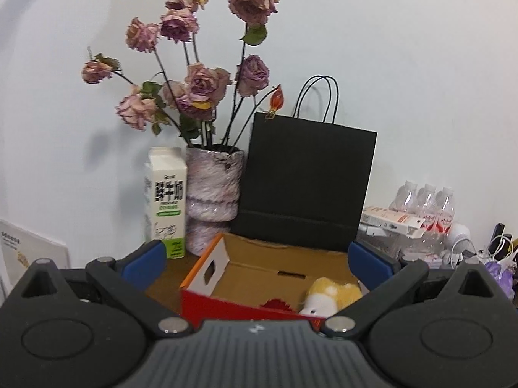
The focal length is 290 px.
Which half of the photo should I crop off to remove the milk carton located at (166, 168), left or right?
Left
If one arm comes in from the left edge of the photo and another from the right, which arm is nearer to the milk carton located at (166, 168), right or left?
Left
